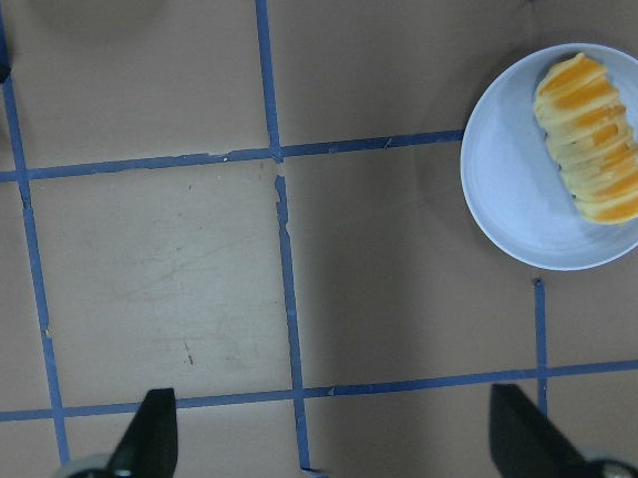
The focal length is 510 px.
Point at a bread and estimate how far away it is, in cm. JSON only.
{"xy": [592, 138], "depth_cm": 42.8}
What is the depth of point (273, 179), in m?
0.481
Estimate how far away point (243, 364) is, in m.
0.506
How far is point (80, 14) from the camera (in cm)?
46.2
